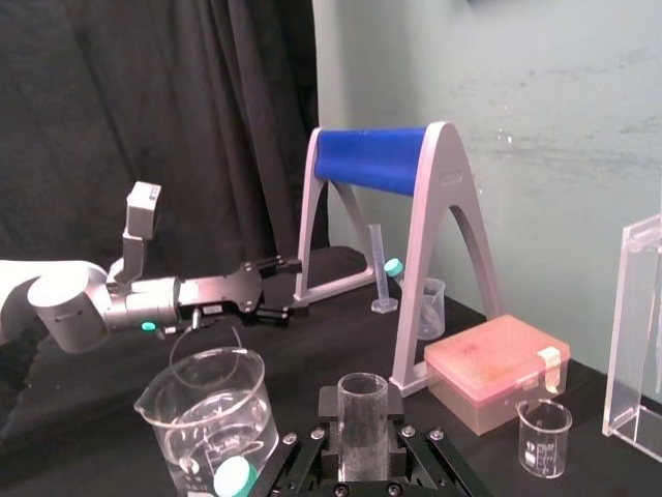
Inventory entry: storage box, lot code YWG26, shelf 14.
Point 114,443 or point 469,406: which one is farther away from the camera? Answer: point 114,443
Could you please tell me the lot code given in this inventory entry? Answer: YWG26
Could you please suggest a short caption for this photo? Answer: Robot arms at a lab bench
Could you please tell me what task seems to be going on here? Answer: Robotic handling of labware
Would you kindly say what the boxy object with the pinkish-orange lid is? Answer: It is a translucent plastic storage box with a latch on its front.
Guess how far the test tube near 364,408 is from the lens. (Unit: centimeters) Roughly is fine. Number only. Answer: 14
